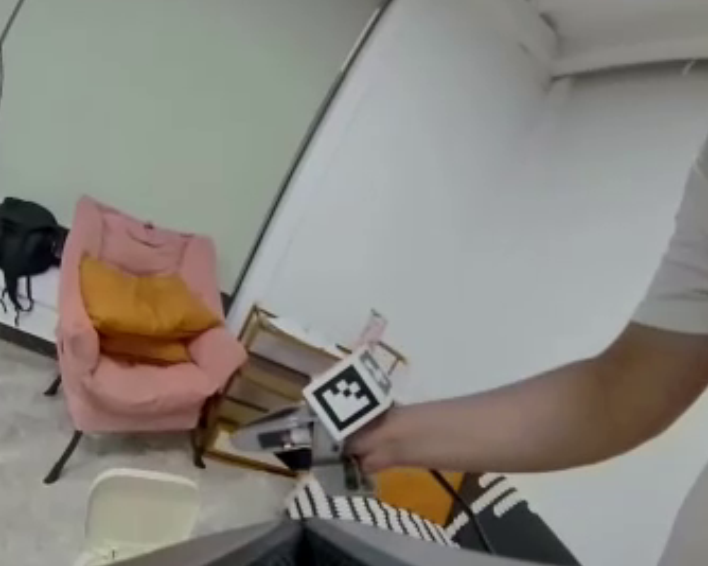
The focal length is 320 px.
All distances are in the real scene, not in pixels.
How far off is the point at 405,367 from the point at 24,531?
1.623m

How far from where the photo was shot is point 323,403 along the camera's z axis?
0.305 metres

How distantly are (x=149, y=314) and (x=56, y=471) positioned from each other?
0.649 metres

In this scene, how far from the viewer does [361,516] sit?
33.21 inches

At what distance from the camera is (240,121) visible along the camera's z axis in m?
1.517

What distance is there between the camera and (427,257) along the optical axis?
173.1cm

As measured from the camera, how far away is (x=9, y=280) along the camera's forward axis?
1.008 m

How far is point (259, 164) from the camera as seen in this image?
158.2 cm

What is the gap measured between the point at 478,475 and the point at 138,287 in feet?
4.942

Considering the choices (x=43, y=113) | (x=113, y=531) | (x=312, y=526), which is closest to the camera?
(x=312, y=526)

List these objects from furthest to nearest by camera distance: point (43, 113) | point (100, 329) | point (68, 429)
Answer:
point (43, 113), point (68, 429), point (100, 329)

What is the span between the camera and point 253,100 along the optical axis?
152.2 cm

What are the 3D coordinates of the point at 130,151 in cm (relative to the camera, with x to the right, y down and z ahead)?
(-104.1, -70.9, 134.2)

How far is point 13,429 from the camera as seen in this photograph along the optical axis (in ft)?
2.253

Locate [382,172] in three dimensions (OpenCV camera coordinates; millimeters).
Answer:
(145, -535, 1600)

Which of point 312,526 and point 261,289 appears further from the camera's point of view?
point 261,289

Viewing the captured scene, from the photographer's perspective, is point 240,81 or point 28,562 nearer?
point 28,562

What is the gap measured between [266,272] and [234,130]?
0.738 metres

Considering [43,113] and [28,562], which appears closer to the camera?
[28,562]

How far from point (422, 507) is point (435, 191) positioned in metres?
1.467

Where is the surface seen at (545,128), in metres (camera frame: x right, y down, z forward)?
(1.180, -0.980, 1.888)

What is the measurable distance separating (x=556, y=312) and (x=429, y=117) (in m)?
1.105

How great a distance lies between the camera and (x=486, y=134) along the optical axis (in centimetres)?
177.3
